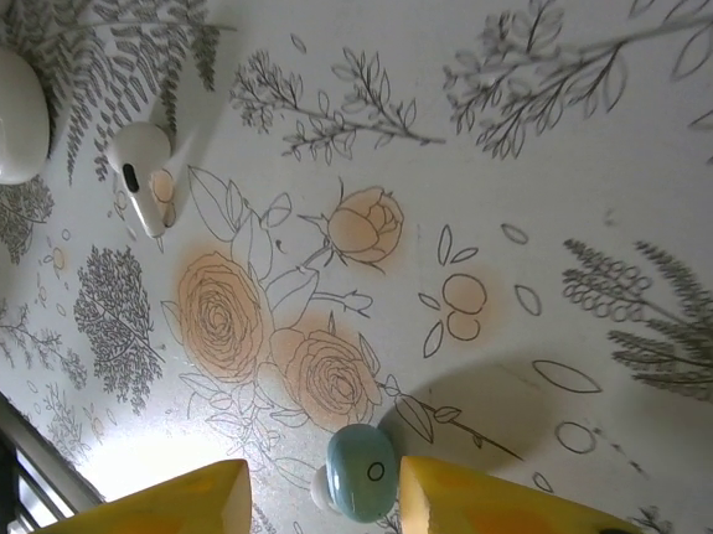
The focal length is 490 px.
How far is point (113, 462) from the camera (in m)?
0.201
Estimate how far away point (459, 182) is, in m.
0.091
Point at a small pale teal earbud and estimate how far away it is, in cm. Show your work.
Pixel: (361, 471)
Endpoints: (344, 514), (378, 430)
Size in pixels = √((378 - 344)² + (514 - 430)²) = 91 px
Real size ≈ 2.0 cm
Distance from the camera = focal length · real size / size in pixels = 490 · 2.0 / 91 = 10.8 cm
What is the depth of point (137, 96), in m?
0.147
